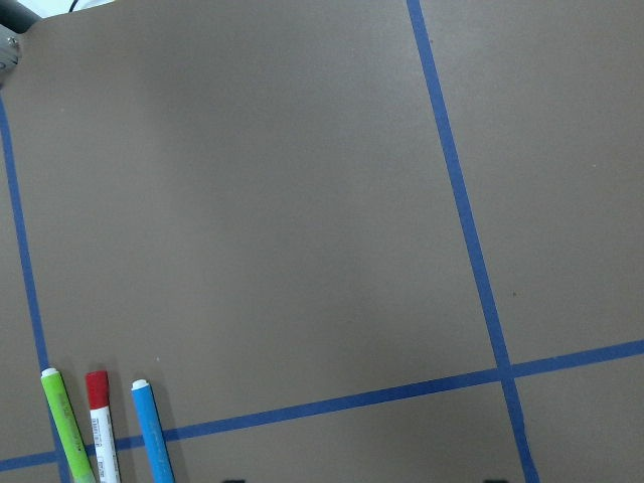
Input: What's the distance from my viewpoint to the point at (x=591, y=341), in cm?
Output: Looks like 35 cm.
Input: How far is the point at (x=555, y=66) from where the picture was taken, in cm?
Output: Around 36 cm.
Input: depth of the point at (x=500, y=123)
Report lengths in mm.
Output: Maybe 368 mm.
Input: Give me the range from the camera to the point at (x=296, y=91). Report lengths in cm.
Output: Approximately 40 cm.
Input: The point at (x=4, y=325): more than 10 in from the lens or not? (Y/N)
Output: Y
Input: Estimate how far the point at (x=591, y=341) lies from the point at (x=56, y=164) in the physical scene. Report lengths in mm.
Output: roughly 484 mm
